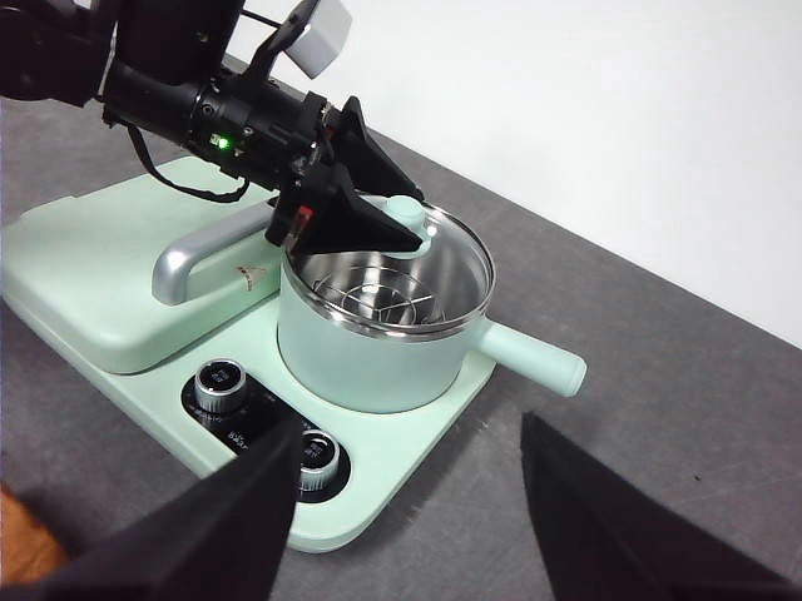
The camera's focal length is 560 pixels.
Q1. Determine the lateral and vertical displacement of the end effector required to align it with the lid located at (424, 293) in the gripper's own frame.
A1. 1.1 centimeters right, then 9.4 centimeters down.

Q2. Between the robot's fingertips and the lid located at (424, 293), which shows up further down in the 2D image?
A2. The robot's fingertips.

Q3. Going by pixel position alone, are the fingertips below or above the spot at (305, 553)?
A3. Above.

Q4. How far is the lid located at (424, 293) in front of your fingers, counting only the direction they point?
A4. 33.4 centimeters.

